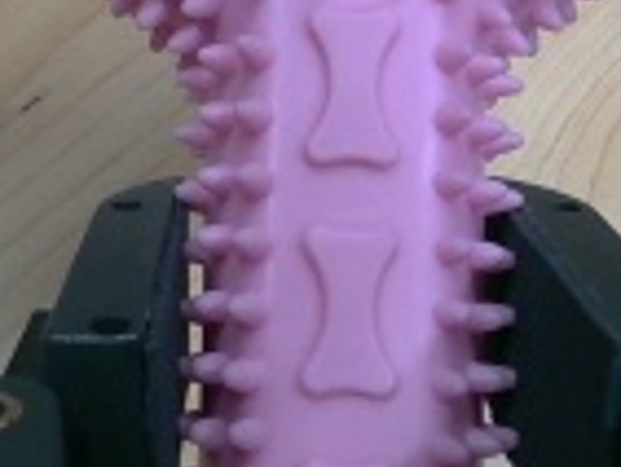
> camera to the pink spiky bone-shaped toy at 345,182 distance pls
0.079 meters
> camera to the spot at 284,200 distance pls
0.079 meters
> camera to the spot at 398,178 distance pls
0.079 meters
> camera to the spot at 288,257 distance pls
0.078 meters
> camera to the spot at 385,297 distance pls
0.078 meters
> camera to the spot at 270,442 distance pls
0.076 meters
